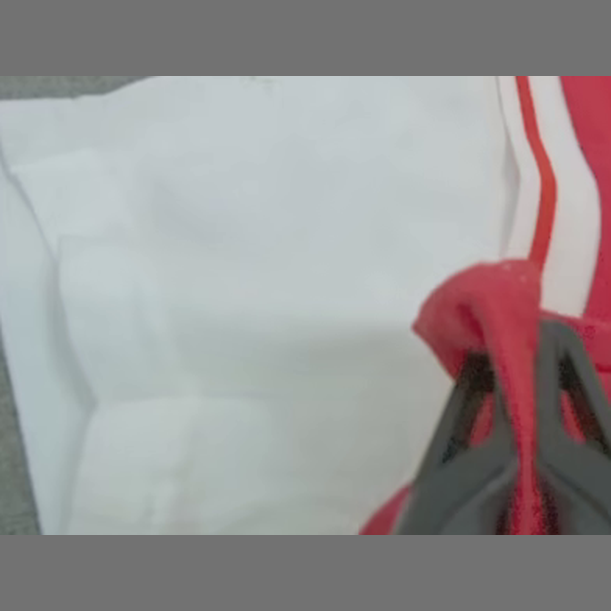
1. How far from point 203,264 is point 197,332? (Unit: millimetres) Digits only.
14
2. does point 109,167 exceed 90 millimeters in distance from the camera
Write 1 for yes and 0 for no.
1
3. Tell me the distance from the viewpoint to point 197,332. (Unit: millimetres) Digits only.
149
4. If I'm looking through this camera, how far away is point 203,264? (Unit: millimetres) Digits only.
155
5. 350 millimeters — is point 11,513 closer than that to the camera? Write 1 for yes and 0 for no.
1
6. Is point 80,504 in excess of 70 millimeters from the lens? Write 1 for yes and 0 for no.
1
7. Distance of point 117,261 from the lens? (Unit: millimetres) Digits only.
156
